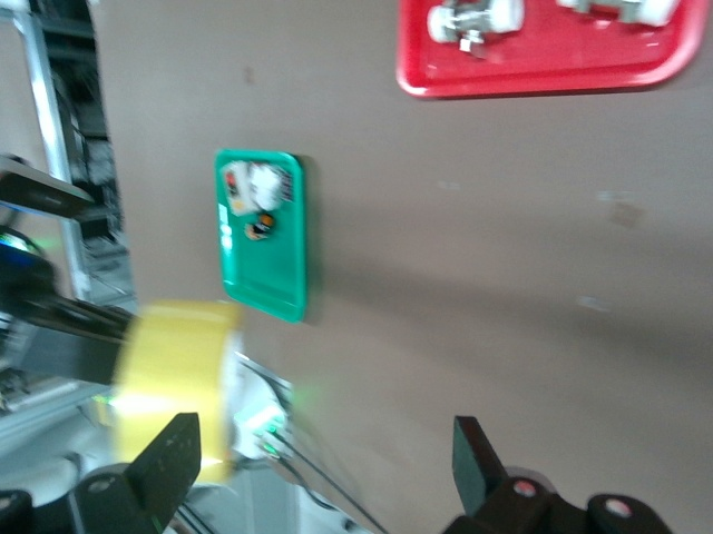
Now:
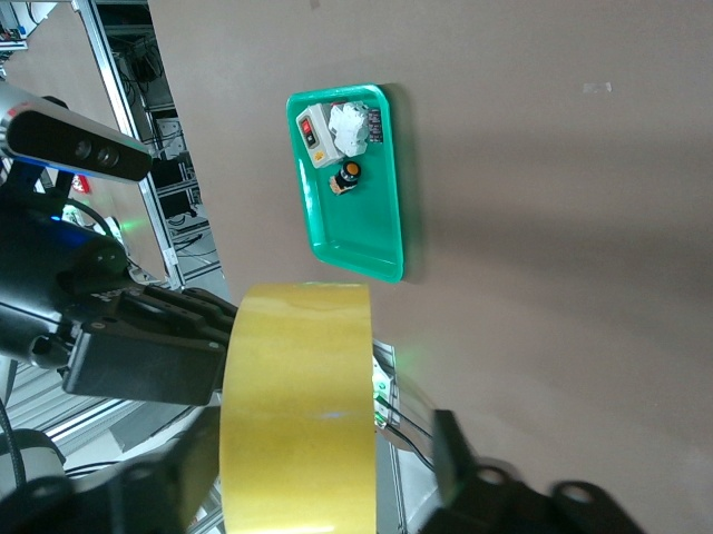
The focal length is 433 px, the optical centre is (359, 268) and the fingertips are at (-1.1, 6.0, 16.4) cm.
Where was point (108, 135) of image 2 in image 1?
[57, 185]
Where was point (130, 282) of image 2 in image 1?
[61, 296]
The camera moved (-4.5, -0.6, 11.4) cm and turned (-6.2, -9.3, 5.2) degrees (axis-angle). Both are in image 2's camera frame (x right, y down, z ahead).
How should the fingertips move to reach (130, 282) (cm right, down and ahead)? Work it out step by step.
In image 1: (61, 296)
Lens distortion: small, but the parallax is too slight for a reliable depth
Estimated depth ≈ 24.1 cm
Right of the camera = (x - centre x) * depth / focal length = (130 - 359) * 24.1 / 433 = -12.7 cm
Down from the camera = (y - centre y) * depth / focal length = (282 - 268) * 24.1 / 433 = 0.8 cm
From the fingertips = (right, down, depth) - fingertips = (-12.7, 0.8, 24.1) - (-1.1, 6.0, 16.4) = (-11.6, -5.2, 7.7) cm
Is that point where the fingertips would close? no
